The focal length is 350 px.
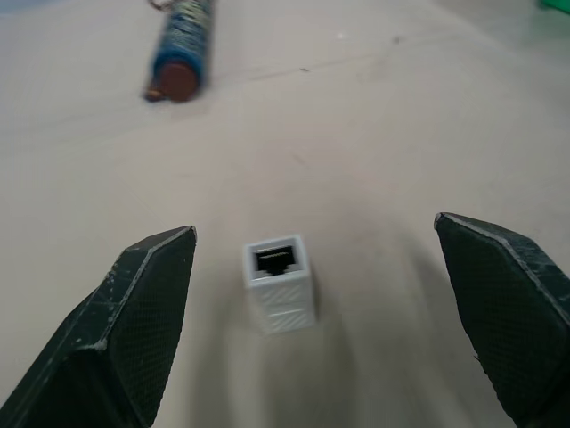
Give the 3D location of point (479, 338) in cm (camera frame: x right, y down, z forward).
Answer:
(4.4, 2.8, 8.0)

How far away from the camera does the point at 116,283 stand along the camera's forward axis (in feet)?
0.216

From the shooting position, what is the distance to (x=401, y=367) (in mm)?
109

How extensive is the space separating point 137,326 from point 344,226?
0.342 feet

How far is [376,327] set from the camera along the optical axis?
0.394ft

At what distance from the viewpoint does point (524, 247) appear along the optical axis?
71 millimetres

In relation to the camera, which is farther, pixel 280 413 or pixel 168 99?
pixel 168 99

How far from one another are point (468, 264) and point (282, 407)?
0.070m

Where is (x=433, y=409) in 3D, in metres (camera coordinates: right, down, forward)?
(0.043, 0.056, 0.100)

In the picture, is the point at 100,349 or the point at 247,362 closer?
the point at 100,349

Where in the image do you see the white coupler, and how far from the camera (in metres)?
[280,282], 0.109 metres

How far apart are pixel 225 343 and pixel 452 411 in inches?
2.91

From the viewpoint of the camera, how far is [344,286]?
0.133 m

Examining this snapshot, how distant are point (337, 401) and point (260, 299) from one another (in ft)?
0.129

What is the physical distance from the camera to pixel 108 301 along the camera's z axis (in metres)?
0.062

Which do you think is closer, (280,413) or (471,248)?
(471,248)

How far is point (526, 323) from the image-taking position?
0.210 ft

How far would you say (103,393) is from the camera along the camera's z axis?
5.8 centimetres
